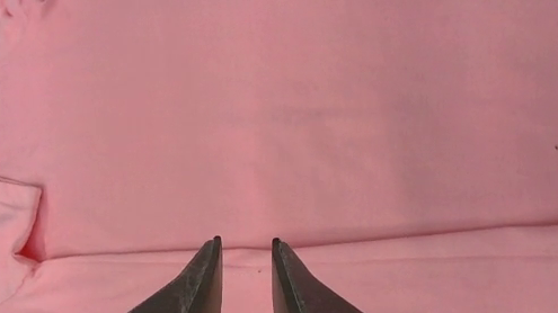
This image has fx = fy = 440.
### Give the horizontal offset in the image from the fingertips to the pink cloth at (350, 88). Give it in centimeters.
From here, 5.8cm to the right.

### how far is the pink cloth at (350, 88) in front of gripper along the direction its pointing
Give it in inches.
About 4.8in along the axis.

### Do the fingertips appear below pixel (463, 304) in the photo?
No.

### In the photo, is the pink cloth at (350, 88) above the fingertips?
Yes.

